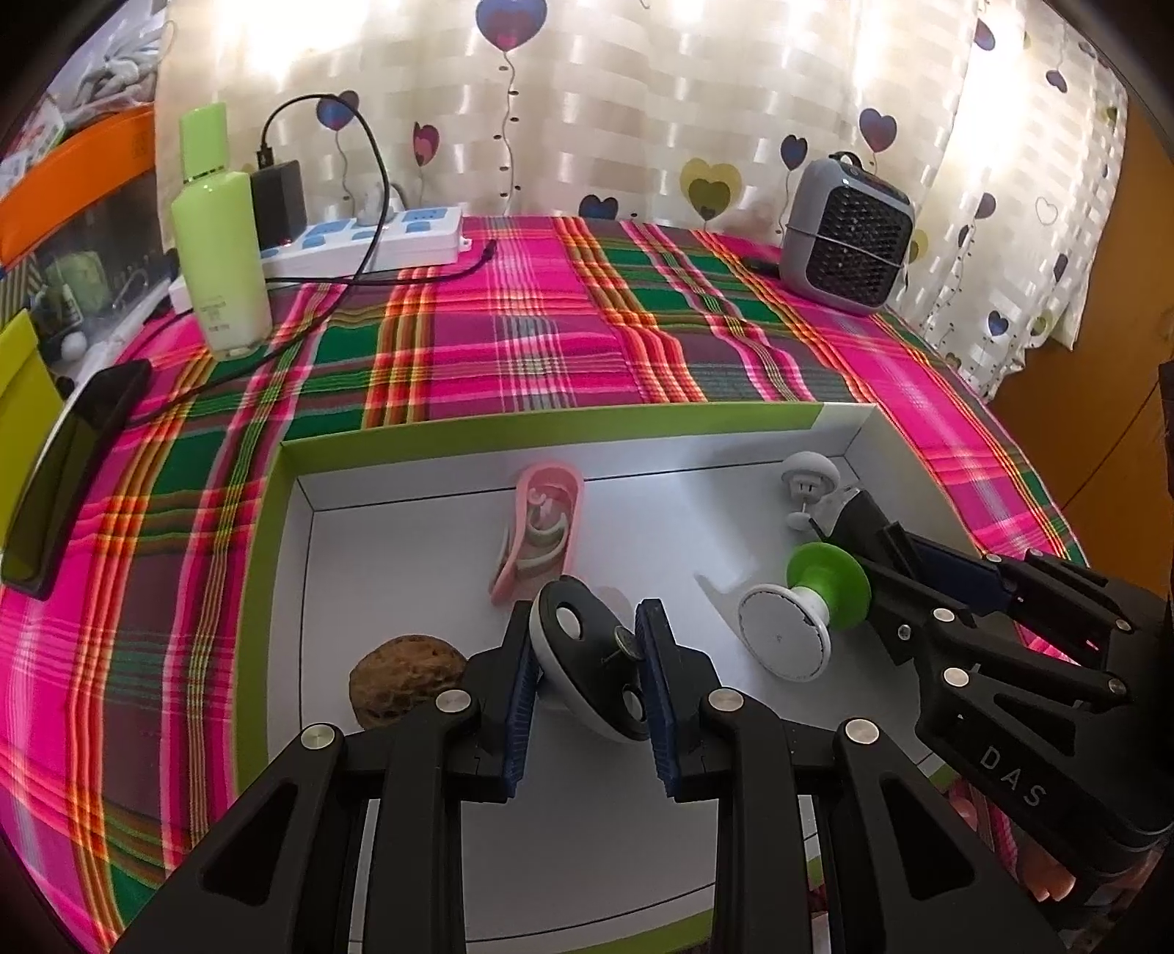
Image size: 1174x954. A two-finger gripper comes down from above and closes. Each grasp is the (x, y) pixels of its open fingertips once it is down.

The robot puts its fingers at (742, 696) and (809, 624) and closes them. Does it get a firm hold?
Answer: Yes

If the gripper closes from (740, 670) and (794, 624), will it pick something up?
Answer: Yes

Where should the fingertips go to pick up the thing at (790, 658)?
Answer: [[693, 616], [834, 667]]

